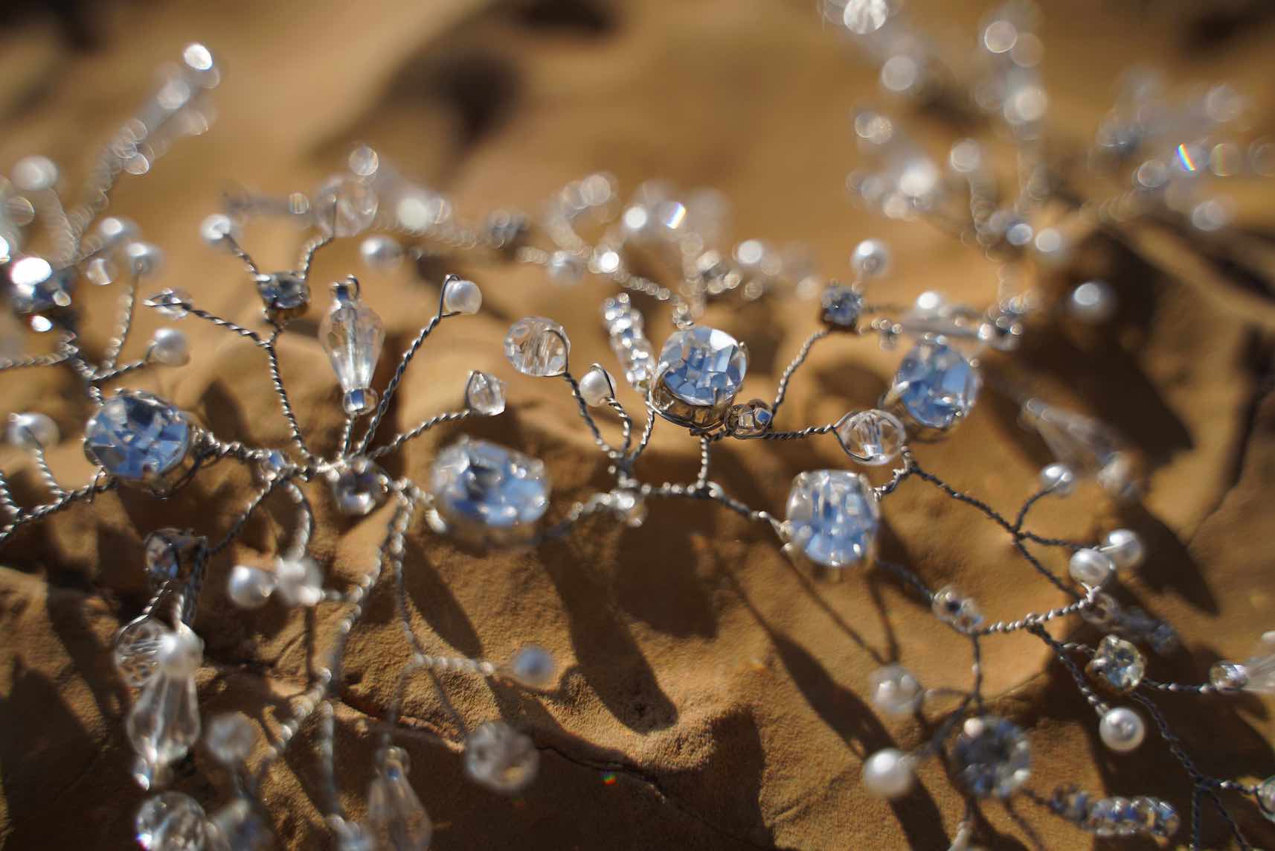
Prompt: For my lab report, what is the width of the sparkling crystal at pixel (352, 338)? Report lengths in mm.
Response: 7 millimeters

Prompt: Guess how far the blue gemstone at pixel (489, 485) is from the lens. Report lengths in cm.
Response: 10.5 centimeters

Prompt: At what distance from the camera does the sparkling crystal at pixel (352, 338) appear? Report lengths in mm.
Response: 119 millimeters

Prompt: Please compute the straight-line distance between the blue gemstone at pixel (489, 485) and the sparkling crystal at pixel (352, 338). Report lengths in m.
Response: 0.025 meters

